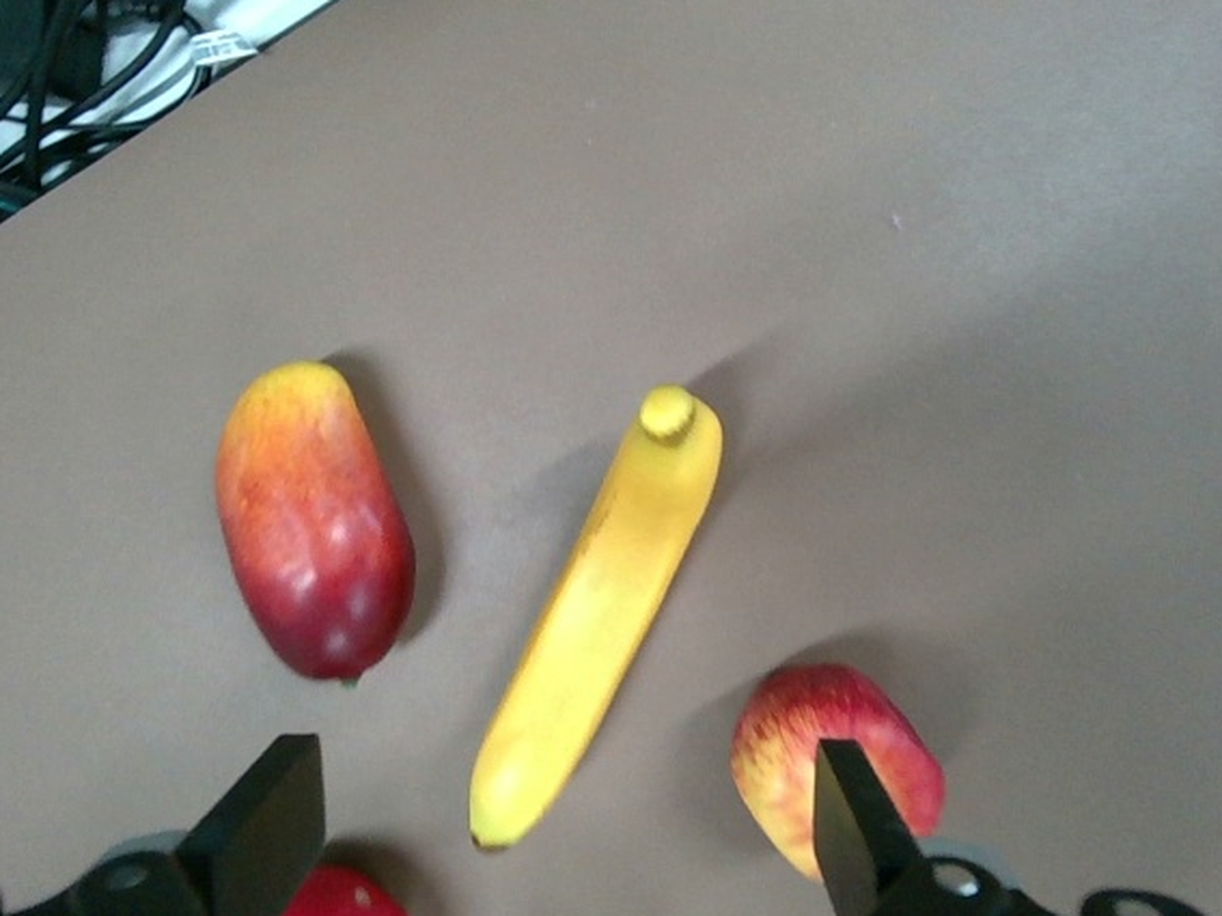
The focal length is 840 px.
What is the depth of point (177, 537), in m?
0.357
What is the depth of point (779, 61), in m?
0.326
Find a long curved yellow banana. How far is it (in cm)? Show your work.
Pixel: (598, 617)
Endpoints: (548, 602), (638, 644)
Apparent size = √((638 - 548)² + (644 - 602)²) = 99 px
Physical size ≈ 3.7 cm
Distance from the camera = focal length × physical size / apparent size = 840 × 3.7 / 99 = 31.4 cm
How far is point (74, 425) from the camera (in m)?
0.357
